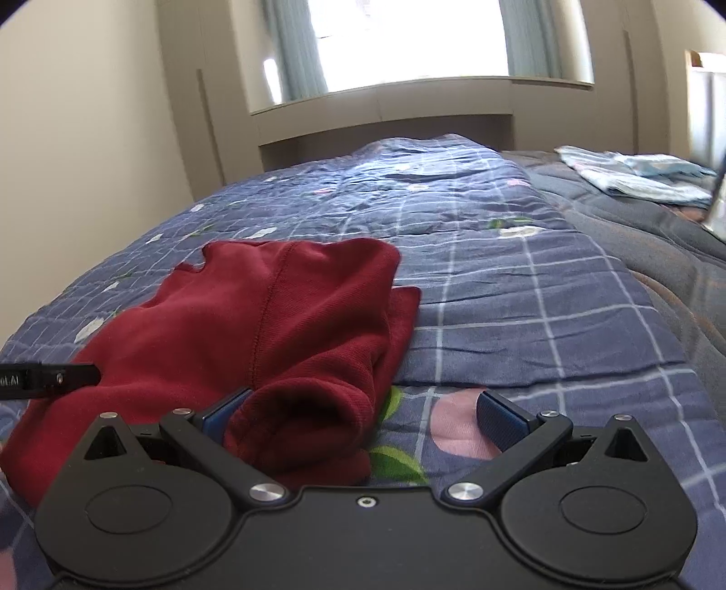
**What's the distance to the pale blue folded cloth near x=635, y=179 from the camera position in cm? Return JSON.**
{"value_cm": 57.3}

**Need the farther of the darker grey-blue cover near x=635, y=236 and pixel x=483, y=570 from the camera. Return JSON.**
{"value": "darker grey-blue cover near x=635, y=236"}

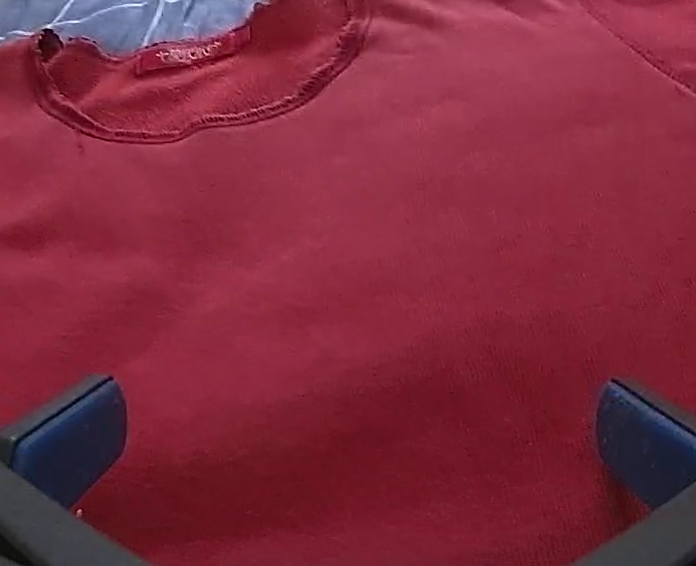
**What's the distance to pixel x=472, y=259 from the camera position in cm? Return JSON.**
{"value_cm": 19.9}

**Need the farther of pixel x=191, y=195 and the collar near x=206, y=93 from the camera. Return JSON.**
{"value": "collar near x=206, y=93"}

